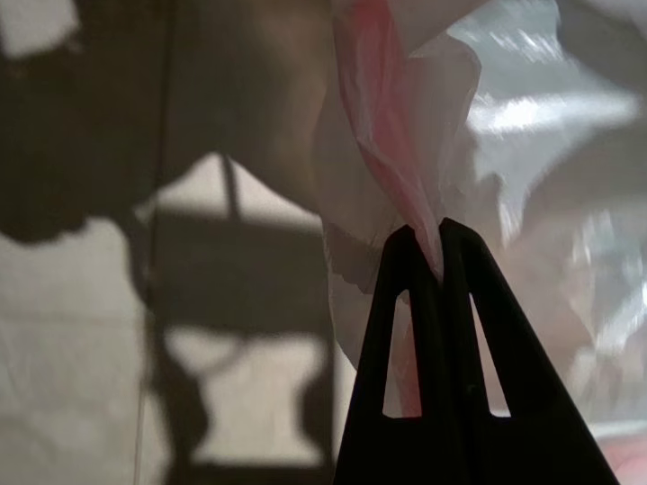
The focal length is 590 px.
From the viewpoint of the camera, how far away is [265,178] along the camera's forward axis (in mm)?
369

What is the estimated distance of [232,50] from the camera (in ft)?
1.104

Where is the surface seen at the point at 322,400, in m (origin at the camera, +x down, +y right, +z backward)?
(0.121, 0.000, -0.444)

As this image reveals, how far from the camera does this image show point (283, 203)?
0.378 meters

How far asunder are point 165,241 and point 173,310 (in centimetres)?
5.0

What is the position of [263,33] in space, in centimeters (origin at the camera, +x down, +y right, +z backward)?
(-11.6, -3.3, -33.6)

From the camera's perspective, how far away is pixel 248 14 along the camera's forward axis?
331 mm

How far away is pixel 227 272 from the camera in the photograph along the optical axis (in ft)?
1.280

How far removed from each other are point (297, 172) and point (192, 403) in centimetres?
18.6

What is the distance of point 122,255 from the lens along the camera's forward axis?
37.5cm

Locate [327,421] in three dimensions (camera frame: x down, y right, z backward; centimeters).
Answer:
(14.0, 0.3, -45.4)

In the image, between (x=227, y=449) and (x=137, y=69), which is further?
(x=227, y=449)

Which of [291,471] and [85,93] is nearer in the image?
[85,93]

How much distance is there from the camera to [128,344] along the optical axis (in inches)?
15.74

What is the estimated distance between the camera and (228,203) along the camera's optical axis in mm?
372

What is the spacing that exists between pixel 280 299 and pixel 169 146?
123 mm

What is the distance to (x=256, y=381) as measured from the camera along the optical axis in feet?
1.405

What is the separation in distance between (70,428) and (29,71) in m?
0.239

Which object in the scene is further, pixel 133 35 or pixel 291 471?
pixel 291 471

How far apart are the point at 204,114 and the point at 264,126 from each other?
0.112ft

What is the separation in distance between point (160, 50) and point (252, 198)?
98mm
